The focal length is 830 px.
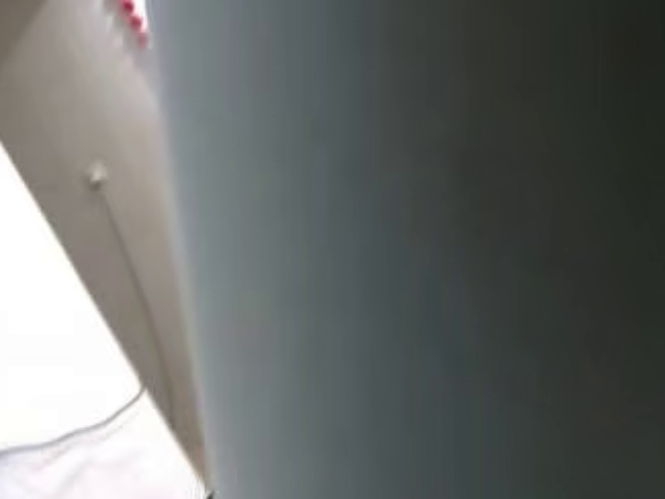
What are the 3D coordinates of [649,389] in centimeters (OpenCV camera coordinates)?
(2.7, 1.2, 6.9)

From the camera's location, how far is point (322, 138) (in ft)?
0.249

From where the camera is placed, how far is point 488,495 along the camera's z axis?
73 millimetres

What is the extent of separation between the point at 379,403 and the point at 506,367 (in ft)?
0.040

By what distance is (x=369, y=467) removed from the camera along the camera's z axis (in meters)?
0.078

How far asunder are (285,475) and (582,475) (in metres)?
0.031

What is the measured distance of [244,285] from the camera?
8.2cm

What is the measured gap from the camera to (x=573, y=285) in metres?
0.070

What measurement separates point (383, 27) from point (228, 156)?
0.019 metres

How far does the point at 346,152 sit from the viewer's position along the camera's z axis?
75mm

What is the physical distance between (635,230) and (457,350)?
0.72 inches

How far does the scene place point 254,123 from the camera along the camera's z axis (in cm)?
7.9

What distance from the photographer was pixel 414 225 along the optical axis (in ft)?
0.241

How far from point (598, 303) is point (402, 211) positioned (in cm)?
1.9

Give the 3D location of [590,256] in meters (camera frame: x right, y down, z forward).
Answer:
(0.022, 0.001, 0.069)

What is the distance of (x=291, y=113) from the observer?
77mm

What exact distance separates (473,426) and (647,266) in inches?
0.80

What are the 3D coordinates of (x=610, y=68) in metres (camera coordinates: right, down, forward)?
(0.022, -0.014, 0.067)
